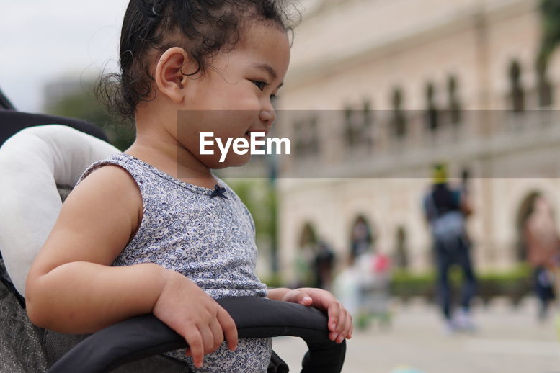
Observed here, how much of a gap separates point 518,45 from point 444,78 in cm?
311

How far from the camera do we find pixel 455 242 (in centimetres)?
866

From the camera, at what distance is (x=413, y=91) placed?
29.4 metres

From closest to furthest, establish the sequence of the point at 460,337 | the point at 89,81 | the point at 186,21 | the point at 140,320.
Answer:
the point at 140,320
the point at 186,21
the point at 89,81
the point at 460,337

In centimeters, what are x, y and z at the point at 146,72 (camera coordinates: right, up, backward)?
(-22, 19, -147)

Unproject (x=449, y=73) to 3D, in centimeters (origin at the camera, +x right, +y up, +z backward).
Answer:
(545, 363, -2838)

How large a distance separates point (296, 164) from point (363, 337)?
26.2 metres

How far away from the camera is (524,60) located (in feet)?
85.3

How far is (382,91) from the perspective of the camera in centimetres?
3077

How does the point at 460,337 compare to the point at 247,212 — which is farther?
the point at 460,337

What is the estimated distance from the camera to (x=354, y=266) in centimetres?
1295

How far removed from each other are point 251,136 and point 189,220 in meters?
0.18

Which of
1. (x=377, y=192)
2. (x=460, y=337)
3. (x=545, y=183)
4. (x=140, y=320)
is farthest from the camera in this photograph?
(x=377, y=192)

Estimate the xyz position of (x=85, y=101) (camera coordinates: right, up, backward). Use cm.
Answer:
(-58, 26, -268)

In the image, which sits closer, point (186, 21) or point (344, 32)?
point (186, 21)

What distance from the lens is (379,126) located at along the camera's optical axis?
32.2 metres

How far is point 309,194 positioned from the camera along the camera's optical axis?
34880 mm

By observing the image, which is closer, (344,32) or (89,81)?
(89,81)

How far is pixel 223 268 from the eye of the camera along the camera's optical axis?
1444 millimetres

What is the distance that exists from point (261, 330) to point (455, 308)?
12.8 m

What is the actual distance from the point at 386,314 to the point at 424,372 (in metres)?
4.51

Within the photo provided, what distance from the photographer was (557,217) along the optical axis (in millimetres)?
25196

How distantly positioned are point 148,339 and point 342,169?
1249 inches
